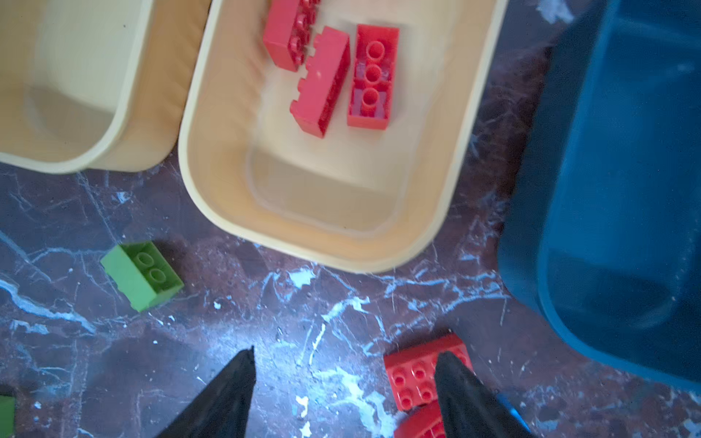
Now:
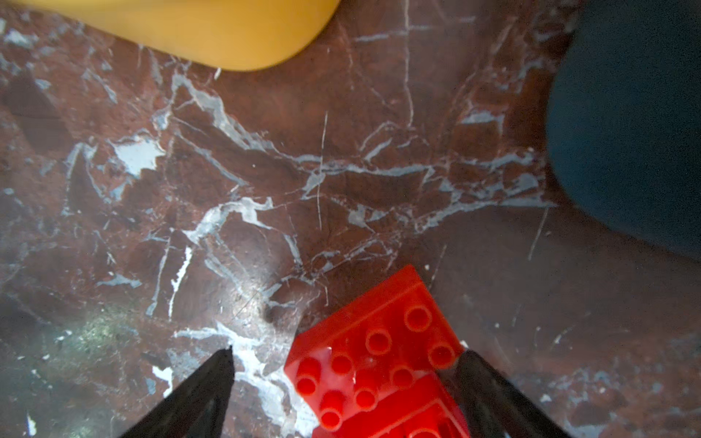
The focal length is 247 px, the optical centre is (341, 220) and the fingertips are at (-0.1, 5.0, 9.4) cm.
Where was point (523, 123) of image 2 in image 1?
[488, 259]
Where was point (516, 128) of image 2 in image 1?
[485, 261]
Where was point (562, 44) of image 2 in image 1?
[500, 226]
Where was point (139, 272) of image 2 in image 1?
[295, 338]
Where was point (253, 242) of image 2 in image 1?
[359, 320]
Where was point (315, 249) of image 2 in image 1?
[391, 323]
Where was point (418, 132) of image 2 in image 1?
[440, 264]
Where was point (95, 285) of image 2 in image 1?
[269, 347]
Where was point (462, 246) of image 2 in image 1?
[466, 319]
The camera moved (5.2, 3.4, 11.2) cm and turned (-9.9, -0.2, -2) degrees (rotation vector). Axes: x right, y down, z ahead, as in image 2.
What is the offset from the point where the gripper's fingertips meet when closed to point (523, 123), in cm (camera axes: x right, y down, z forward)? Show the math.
Same point in image 1: (488, 259)
Lens distortion: small, but non-square pixels can throw off triangulation
Estimated depth ≈ 9.4 cm
Right of the camera ≈ 7.0 cm
Down from the camera ≈ -3.5 cm
From the fingertips = (right, down, depth) - fingertips = (7.0, -3.5, 9.4) - (-0.1, 5.0, 9.4) = (7.1, -8.5, 0.0) cm
Would the fingertips close on that exact spot? no
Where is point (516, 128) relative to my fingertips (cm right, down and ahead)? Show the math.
Same point in image 1: (485, 261)
Lens distortion: small, but non-square pixels can throw off triangulation
Estimated depth ≈ 9.5 cm
Right of the camera ≈ 6.7 cm
Down from the camera ≈ -3.3 cm
From the fingertips = (right, down, depth) - fingertips = (6.7, -3.3, 9.5) - (-0.1, 5.0, 9.4) = (6.8, -8.3, 0.1) cm
Would the fingertips close on that exact spot? no
